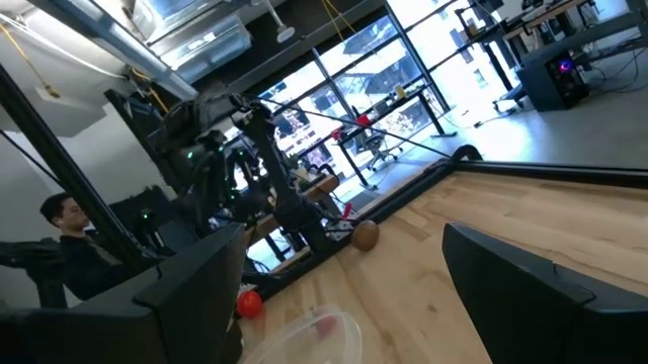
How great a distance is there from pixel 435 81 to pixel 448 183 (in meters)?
3.878

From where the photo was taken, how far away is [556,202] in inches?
17.72

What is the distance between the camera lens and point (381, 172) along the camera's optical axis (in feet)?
13.745

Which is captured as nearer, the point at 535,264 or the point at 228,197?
the point at 535,264

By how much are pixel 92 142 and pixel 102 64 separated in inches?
31.64

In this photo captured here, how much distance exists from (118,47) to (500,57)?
369.4 cm

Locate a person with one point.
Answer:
[61, 216]

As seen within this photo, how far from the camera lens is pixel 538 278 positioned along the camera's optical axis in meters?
0.068

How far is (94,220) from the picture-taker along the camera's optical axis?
0.676 metres

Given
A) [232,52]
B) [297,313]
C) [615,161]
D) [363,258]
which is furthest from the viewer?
[232,52]

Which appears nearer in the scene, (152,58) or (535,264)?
(535,264)

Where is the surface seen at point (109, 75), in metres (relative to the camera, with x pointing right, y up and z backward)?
(-2.196, 1.083, -3.370)

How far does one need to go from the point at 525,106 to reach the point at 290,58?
2.796 m

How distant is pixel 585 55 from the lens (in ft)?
9.696

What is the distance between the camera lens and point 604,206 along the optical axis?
0.389 metres

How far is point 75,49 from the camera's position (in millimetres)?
2812

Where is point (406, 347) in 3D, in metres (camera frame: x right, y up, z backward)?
(0.096, -0.191, -0.375)

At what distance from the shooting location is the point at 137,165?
345.8 centimetres
